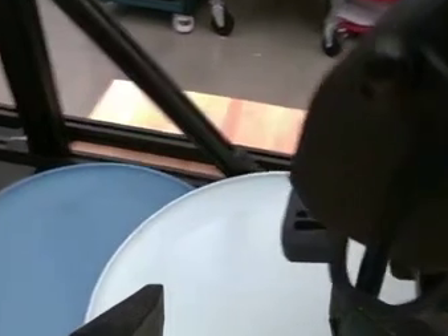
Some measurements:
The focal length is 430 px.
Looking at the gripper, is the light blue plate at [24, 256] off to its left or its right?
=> left
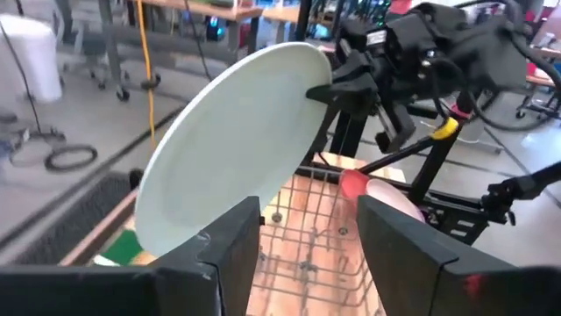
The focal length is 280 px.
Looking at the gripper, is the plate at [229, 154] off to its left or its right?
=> left
